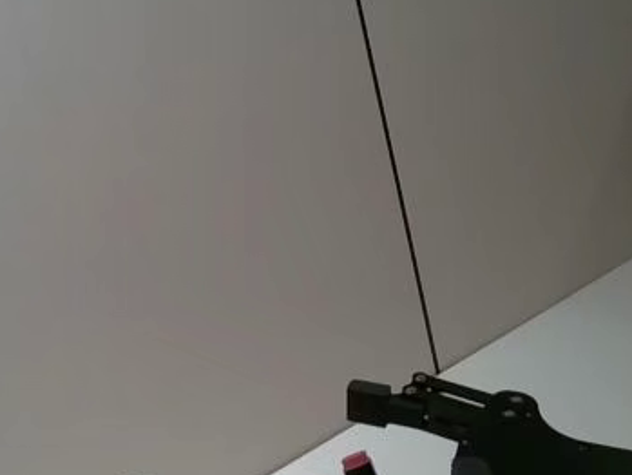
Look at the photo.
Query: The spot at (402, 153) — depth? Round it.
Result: 0.57m
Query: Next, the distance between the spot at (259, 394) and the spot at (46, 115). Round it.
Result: 0.25m
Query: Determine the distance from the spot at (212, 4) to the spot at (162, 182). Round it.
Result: 0.12m
